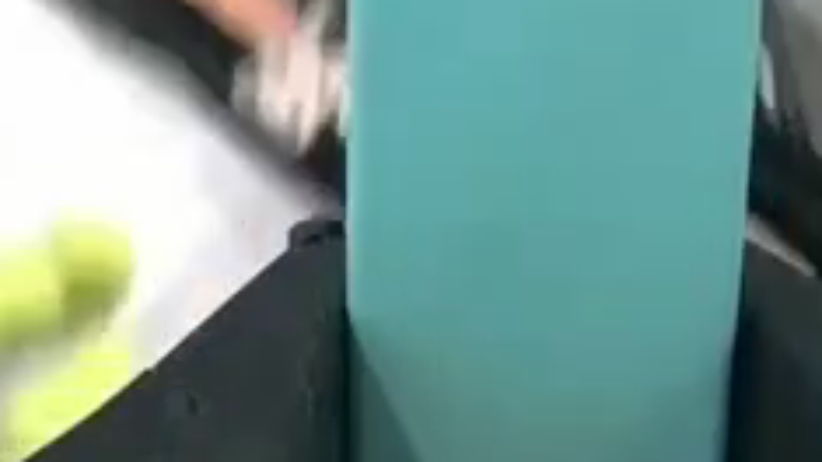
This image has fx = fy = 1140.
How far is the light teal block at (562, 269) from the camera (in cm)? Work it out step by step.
Physical size ≈ 2.9 cm
Edges: (349, 267), (738, 272)
Apparent size = √((738 − 349)² + (272 − 267)²) = 389 px
Depth = focal length × physical size / apparent size = 1140 × 2.9 / 389 = 8.5 cm
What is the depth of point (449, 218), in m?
0.086
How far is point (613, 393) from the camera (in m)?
0.087
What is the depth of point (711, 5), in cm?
8.2
